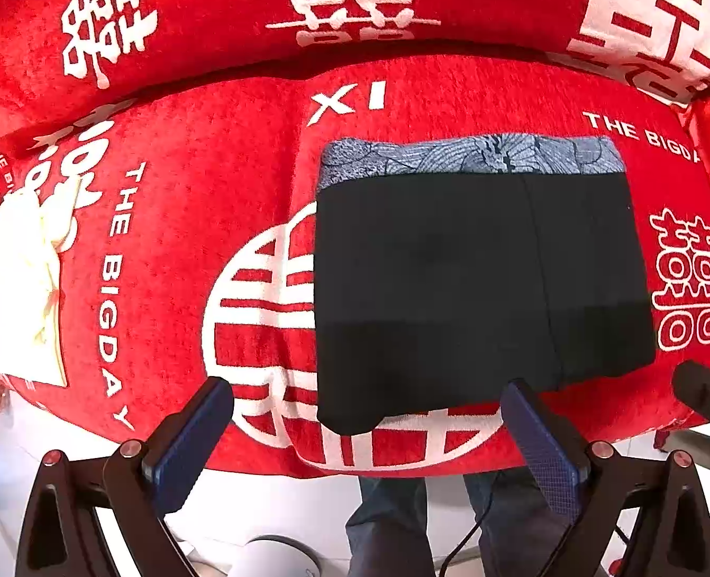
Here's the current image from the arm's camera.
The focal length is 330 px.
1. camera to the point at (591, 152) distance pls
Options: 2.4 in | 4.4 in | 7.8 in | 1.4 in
7.8 in
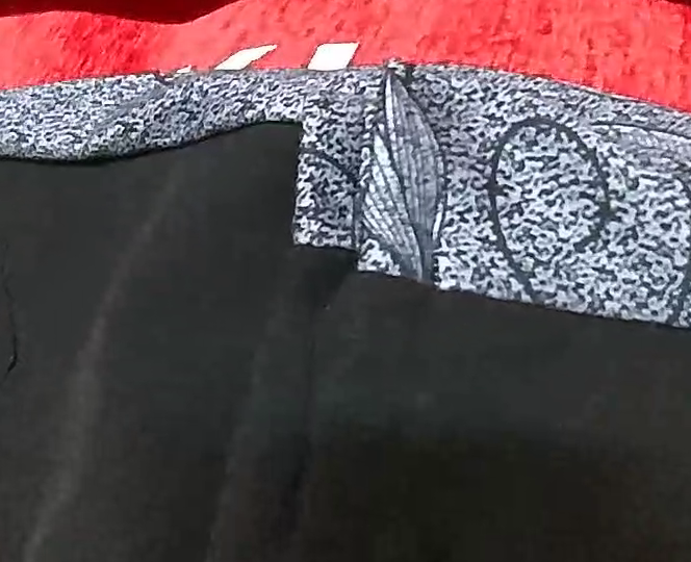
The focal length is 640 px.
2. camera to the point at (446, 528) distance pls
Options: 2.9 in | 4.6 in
4.6 in
